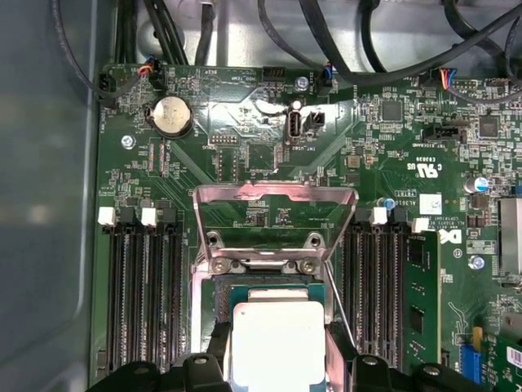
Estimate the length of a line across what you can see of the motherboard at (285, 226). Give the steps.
Actual size: about 22.0 cm
Edge pixels: (99, 223), (516, 231)
Size in pixels = sqrt((516 - 99)^2 + (231 - 223)^2) = 417 px
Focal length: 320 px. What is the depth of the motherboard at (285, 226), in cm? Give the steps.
Distance = focal length * actual size / size in pixels = 320 * 22.0 / 417 = 16.9 cm
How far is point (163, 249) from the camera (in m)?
0.171
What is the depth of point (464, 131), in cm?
18.5
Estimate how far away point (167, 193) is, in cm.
17.6
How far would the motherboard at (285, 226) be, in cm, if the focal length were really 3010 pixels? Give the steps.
Distance = focal length * actual size / size in pixels = 3010 * 22.0 / 417 = 158.8 cm
